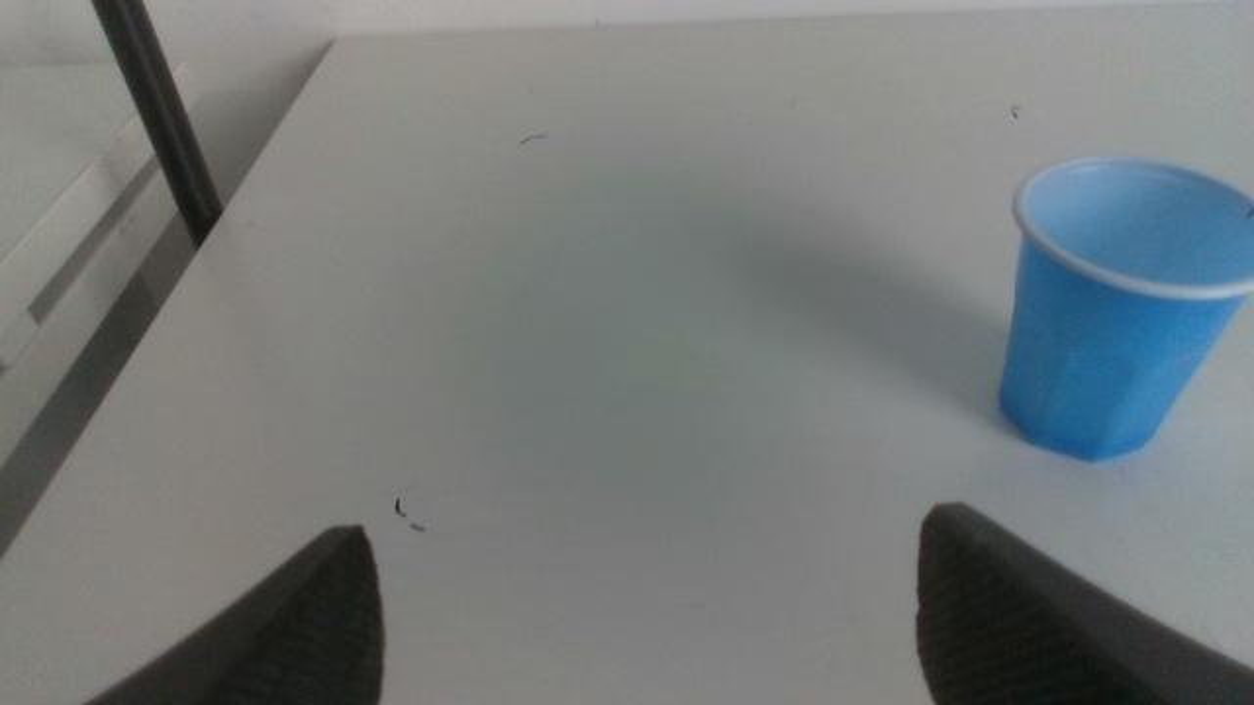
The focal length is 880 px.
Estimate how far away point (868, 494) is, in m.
0.281
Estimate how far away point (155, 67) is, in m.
0.384
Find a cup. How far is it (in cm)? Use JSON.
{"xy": [1125, 304], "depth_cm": 24.1}
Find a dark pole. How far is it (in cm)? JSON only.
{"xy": [159, 108], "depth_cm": 39.2}
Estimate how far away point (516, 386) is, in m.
0.329
